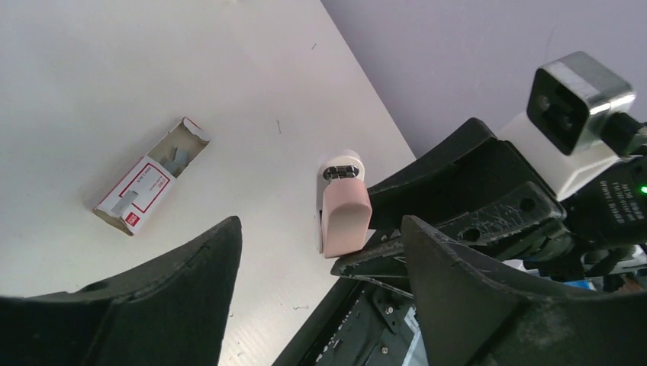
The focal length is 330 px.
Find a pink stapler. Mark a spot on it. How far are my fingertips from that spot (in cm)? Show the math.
Where the fingertips would meet: at (321, 224), depth: about 14.9 cm
Pink stapler: at (343, 217), depth: about 16.2 cm
Forward = object depth - fingertip depth = 16.2 - 14.9 = 1.3 cm
Right of the fingertips: about 1.1 cm
Down from the fingertips: about -0.2 cm
Straight-line distance = sqrt(forward^2 + right^2 + down^2) = sqrt(1.3^2 + 1.1^2 + (-0.2)^2) = 1.7 cm
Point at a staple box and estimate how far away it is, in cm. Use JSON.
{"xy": [150, 177], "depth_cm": 30.7}
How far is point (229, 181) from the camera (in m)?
0.381
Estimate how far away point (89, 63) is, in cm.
32.1
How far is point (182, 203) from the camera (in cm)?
33.6
